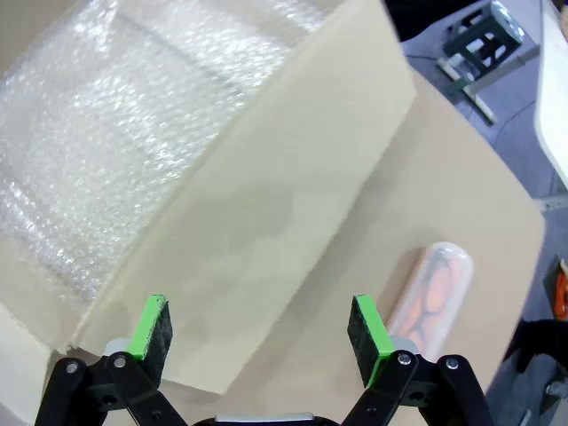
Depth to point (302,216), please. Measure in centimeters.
Roughly 22.8 cm from the viewpoint.
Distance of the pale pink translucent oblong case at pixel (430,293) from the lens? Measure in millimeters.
It's about 300 mm away.
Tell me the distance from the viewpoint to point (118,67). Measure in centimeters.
24.5 cm, roughly.
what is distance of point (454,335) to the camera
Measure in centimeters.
About 30.9 cm.
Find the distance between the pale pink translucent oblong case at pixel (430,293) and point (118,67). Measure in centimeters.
Approximately 37.6 cm.
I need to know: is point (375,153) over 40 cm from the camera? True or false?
False
